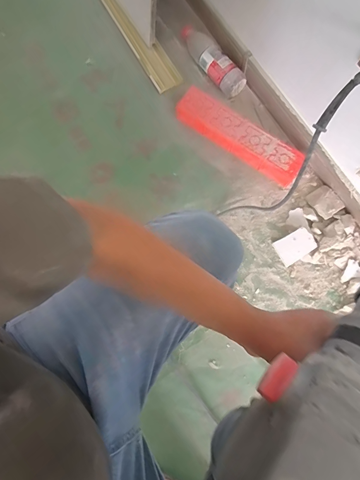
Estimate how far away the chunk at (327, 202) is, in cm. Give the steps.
Edge pixels: (314, 190), (334, 215)
Physical span ≈ 7.9 cm
Apparent span = sqrt((334 - 314)^2 + (215 - 190)^2) = 32 px
Focal length ≈ 310 px
Depth = focal length * physical span / apparent span = 310 * 7.9 / 32 = 76.5 cm
